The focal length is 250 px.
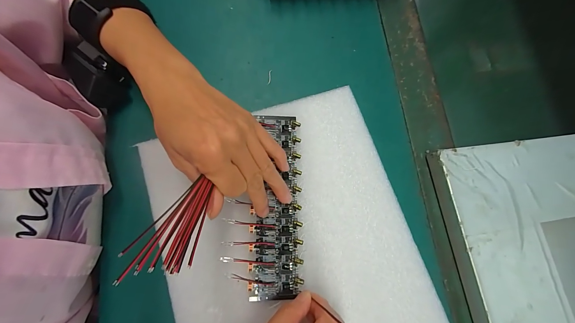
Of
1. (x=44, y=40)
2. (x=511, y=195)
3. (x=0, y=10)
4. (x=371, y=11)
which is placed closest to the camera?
(x=0, y=10)

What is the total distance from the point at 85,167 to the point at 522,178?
0.389 metres

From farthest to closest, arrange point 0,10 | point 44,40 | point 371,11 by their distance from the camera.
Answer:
point 371,11, point 44,40, point 0,10

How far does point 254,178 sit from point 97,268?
0.553ft

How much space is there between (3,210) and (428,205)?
336 mm

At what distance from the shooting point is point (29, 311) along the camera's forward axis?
0.158 meters

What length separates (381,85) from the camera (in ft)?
0.930

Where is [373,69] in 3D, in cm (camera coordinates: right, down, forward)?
(9.8, -10.5, 28.8)

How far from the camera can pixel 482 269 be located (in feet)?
0.734

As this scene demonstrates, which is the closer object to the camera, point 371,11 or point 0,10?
point 0,10

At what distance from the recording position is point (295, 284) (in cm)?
21.6

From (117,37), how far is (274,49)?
5.75 inches

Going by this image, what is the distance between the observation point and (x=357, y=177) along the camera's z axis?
24.5 centimetres

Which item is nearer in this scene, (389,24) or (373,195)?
(373,195)

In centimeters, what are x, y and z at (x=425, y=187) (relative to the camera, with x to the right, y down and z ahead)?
(14.2, 2.7, 25.9)

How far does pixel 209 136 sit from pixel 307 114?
120mm

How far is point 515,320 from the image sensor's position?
216mm

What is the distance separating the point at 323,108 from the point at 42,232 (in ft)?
0.803

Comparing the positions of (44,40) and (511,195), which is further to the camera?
(511,195)

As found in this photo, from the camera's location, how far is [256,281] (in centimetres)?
21.2

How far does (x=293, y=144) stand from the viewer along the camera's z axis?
244mm

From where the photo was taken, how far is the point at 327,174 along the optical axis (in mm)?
244

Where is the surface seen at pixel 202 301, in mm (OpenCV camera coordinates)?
(-71, 117, 211)
